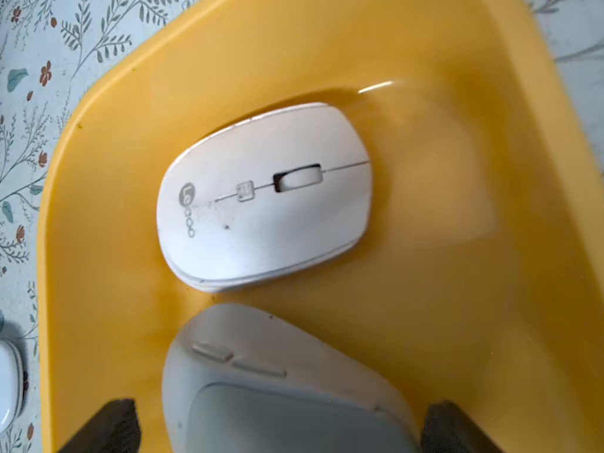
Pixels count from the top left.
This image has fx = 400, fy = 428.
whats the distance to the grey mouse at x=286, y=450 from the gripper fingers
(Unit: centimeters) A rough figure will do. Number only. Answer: 1
